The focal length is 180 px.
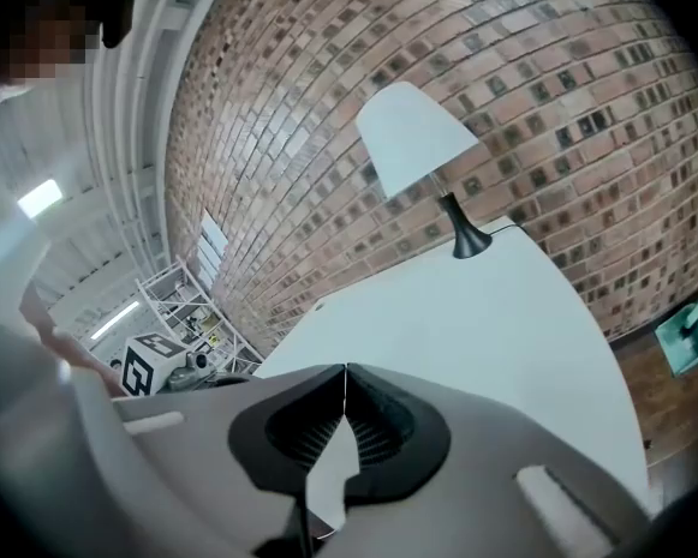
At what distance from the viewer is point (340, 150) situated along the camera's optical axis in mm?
475

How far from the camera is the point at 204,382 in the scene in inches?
6.28

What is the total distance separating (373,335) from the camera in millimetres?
353

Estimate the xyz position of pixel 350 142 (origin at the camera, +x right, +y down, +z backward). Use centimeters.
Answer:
(0.5, -39.6, -45.0)

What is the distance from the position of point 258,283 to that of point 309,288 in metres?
0.454

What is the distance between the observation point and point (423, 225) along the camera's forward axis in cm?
49.6

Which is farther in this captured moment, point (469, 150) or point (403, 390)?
point (469, 150)

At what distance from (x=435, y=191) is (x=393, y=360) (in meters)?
0.430

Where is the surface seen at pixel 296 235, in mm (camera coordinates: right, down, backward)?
(-225, -184, -741)

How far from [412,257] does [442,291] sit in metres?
0.261

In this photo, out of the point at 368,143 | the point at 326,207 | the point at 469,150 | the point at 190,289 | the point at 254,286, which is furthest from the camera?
the point at 190,289

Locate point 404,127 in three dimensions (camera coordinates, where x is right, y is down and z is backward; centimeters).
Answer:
(9.1, -24.7, -23.8)

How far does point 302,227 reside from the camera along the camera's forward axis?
701 mm

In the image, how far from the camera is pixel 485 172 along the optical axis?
34.6 cm

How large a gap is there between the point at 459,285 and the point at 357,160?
434mm

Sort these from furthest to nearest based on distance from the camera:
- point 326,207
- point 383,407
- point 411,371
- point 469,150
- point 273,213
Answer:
point 273,213
point 326,207
point 469,150
point 411,371
point 383,407

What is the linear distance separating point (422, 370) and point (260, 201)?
2.798 feet

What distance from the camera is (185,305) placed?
1737 mm

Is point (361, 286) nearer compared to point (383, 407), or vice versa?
point (383, 407)

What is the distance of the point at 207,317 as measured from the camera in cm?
185.7

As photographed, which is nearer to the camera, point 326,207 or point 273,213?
point 326,207

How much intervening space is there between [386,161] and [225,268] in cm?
143.6

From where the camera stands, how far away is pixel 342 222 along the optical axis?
61.0 cm
